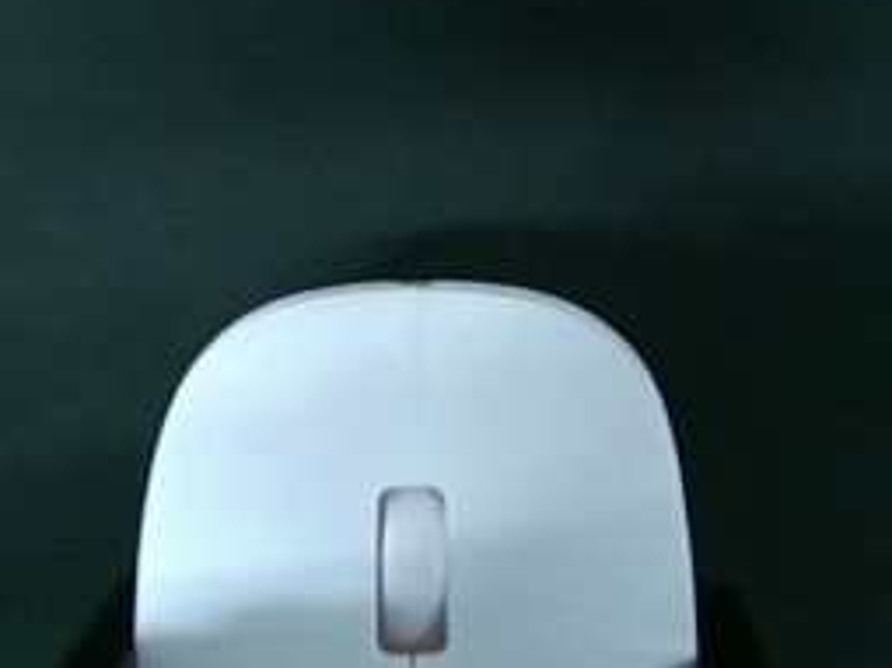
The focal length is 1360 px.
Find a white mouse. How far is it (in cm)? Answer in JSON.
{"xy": [418, 564], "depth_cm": 14.5}
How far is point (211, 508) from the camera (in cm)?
14.6
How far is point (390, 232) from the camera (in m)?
0.185
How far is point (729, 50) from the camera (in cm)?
17.7
